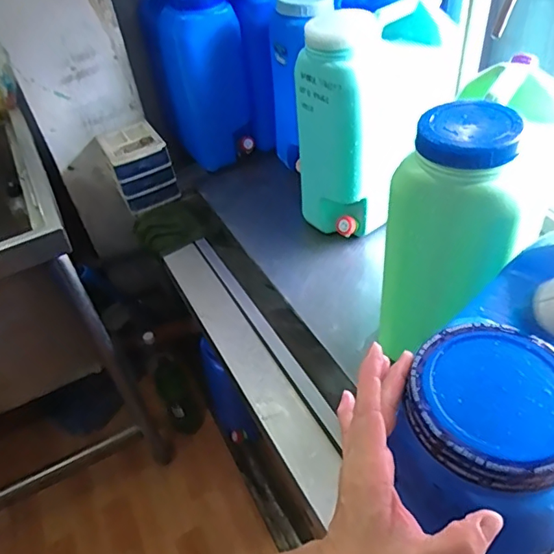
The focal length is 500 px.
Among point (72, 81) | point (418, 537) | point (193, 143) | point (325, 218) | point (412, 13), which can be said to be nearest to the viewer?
point (418, 537)

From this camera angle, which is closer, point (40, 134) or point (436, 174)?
point (436, 174)

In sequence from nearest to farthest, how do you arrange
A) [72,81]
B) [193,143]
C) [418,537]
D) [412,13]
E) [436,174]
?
1. [418,537]
2. [436,174]
3. [412,13]
4. [72,81]
5. [193,143]

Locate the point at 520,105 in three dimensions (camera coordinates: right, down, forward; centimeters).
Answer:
(33.2, -23.4, 67.7)

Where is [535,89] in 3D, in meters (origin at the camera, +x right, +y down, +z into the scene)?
(0.359, -0.261, 0.690)

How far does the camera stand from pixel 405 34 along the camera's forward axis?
38.03 inches

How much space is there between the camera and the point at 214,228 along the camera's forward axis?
128.5 cm

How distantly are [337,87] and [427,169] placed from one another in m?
0.349

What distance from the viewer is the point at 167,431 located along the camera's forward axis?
160.3 cm

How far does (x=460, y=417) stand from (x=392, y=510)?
0.079 meters

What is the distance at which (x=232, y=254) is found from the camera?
123.9 cm

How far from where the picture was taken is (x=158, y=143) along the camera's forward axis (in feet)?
4.072

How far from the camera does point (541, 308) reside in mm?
323

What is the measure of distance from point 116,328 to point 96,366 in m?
0.489

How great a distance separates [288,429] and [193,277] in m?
0.419

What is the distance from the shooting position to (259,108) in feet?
4.383

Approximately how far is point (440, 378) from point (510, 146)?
32.9 centimetres

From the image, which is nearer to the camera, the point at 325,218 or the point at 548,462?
the point at 548,462

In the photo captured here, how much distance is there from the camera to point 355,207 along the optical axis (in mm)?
1063

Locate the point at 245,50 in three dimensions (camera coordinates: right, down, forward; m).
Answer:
(-0.079, -0.569, 1.249)

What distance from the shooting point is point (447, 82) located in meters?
1.128

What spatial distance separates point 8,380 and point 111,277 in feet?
1.895

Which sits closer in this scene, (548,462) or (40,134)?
(548,462)
